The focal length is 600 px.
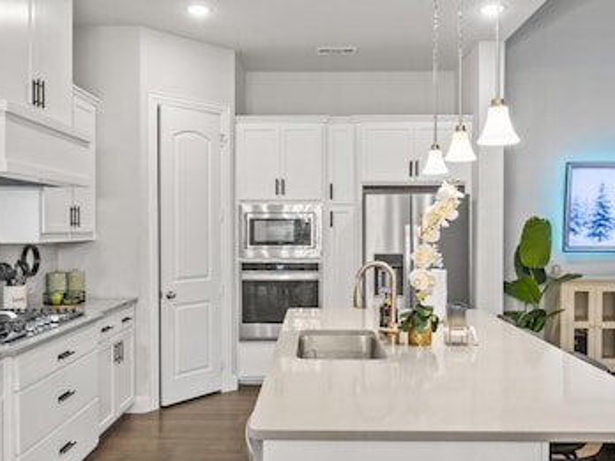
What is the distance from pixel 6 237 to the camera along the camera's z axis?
11.7ft

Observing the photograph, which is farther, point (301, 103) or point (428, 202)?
point (301, 103)

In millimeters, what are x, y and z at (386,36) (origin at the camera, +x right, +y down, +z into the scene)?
(619, -1522, 4738)

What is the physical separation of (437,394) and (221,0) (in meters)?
3.15

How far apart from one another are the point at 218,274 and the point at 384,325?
2.60 m

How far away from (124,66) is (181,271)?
1.59m

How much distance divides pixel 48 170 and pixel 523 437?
266cm

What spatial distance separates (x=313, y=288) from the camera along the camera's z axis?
5.16 meters

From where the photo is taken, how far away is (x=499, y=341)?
2.58 meters

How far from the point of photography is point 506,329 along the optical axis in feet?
9.54

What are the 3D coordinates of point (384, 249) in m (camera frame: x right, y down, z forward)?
(0.65, 0.16, 5.05)

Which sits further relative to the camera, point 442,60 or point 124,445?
point 442,60

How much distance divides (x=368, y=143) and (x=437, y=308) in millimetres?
2751

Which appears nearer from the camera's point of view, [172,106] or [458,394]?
[458,394]

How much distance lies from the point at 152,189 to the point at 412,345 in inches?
107

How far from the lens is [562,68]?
582cm

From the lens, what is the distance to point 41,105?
323 centimetres

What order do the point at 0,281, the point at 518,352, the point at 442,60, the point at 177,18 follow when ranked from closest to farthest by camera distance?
the point at 518,352 < the point at 0,281 < the point at 177,18 < the point at 442,60

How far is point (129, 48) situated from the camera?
14.8 feet

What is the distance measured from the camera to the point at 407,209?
16.5ft

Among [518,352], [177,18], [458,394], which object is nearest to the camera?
[458,394]

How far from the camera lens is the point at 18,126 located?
9.40 feet

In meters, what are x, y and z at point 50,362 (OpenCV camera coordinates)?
(-1.26, 0.65, 2.97)
